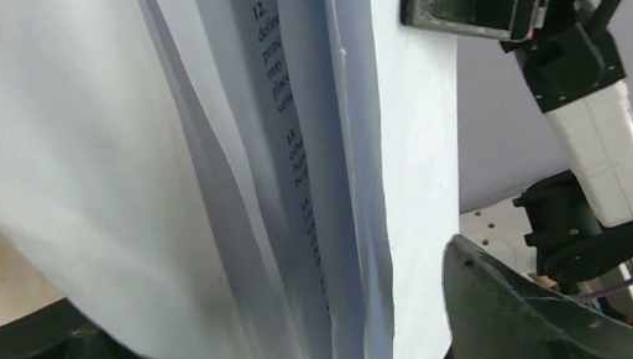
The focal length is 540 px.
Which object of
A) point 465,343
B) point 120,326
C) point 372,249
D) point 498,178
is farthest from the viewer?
point 498,178

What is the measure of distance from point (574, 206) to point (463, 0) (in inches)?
14.51

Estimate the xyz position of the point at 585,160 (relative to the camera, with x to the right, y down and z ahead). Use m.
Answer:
(0.210, -0.015, 0.414)

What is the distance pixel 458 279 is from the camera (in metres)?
0.126

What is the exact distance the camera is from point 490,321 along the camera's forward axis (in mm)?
102

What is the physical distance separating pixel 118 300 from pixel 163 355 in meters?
0.021

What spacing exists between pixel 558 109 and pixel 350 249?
0.938 feet

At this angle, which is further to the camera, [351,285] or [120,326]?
[351,285]

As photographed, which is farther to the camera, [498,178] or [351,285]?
[498,178]

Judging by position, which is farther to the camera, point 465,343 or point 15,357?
point 465,343

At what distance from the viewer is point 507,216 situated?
53.9 centimetres

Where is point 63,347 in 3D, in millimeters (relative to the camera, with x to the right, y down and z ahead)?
(-35, 23, 73)

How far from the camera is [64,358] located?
70 millimetres

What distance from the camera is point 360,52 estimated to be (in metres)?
0.123

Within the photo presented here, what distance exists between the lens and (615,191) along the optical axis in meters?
0.442

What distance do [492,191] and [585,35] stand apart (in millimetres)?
544

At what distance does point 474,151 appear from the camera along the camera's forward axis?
2.642 feet

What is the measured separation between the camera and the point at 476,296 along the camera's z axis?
0.110m

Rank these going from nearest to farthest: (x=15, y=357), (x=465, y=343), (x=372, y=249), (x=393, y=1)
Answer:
(x=15, y=357), (x=465, y=343), (x=372, y=249), (x=393, y=1)

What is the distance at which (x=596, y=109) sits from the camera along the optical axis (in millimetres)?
371

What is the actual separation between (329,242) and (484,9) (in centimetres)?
14.0

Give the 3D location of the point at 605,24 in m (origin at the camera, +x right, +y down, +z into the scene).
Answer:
(0.175, -0.094, 0.320)

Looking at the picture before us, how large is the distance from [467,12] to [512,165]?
64.2 cm
